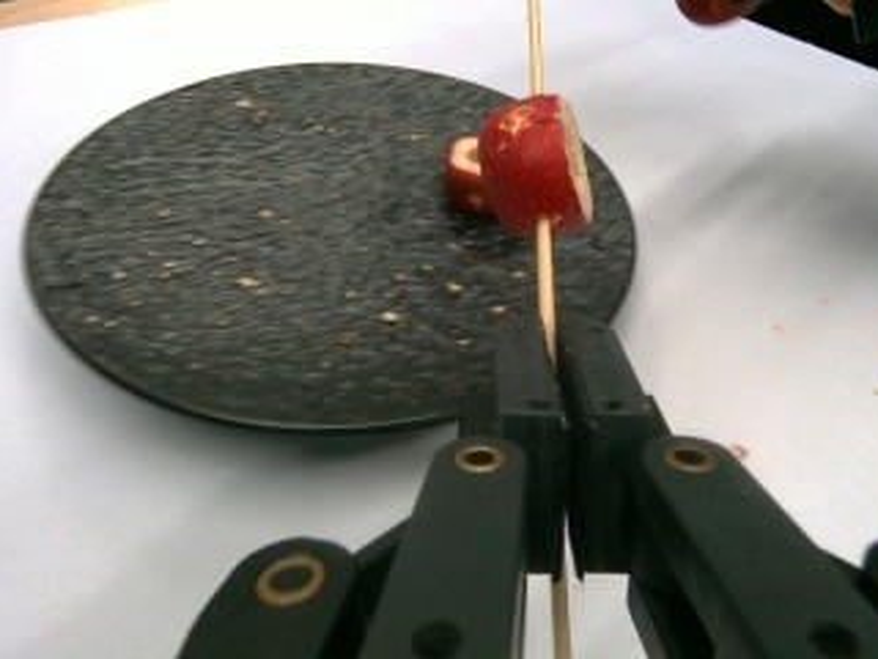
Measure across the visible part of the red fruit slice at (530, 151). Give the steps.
Actual size ≈ 2.0 cm
Edges: (521, 99), (542, 218)
Apparent size = √((542 - 521)² + (218 - 99)²) = 121 px
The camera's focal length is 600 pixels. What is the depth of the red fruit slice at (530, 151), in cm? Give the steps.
Depth = focal length × actual size / apparent size = 600 × 2.0 / 121 = 9.9 cm
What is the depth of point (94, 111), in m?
0.28
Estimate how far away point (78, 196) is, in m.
0.20
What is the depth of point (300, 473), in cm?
16.8
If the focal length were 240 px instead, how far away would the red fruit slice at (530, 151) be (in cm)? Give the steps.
Depth = focal length × actual size / apparent size = 240 × 2.0 / 121 = 4.0 cm
